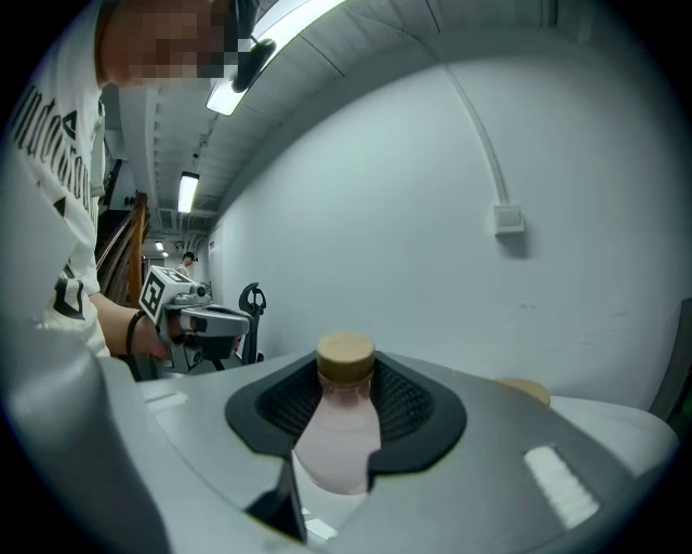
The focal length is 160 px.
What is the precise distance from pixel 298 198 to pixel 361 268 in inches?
25.21

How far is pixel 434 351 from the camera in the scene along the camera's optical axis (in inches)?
20.98

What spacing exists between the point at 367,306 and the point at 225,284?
2249 mm

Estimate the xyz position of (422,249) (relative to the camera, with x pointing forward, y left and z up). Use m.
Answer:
(0.557, -0.270, 0.086)

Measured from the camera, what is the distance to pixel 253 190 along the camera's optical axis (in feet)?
4.676

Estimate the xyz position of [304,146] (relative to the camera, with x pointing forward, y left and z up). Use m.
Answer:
(0.947, 0.295, 0.874)

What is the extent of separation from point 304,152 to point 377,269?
95.2 centimetres

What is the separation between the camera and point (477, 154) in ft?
1.340

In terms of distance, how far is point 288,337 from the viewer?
3.543 ft

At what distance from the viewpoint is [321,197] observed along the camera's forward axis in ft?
2.777

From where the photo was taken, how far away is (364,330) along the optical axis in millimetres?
709

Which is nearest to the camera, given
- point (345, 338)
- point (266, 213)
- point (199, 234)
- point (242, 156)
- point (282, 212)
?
point (345, 338)

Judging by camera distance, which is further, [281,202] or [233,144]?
[233,144]

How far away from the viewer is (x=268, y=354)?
1.300 m

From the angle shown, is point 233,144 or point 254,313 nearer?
point 254,313

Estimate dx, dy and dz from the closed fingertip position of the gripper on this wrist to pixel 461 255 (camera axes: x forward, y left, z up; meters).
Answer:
(0.373, -0.386, 0.111)

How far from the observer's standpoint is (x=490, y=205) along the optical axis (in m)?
0.409

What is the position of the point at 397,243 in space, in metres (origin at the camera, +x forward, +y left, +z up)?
(0.613, -0.194, 0.113)

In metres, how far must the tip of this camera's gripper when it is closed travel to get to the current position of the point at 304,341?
0.982

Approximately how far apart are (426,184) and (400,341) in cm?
61.4

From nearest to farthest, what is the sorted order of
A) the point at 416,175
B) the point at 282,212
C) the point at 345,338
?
the point at 345,338 < the point at 416,175 < the point at 282,212

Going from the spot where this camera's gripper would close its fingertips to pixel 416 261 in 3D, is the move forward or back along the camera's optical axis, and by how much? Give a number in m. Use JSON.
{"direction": "forward", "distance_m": 0.465}

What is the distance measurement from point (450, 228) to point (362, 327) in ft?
1.748

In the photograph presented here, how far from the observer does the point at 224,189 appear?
7.163 ft

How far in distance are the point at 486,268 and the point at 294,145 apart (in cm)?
139.4

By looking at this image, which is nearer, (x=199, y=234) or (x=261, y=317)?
(x=261, y=317)

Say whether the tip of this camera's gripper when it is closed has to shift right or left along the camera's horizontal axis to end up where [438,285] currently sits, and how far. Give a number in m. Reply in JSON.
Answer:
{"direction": "right", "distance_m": 0.325}
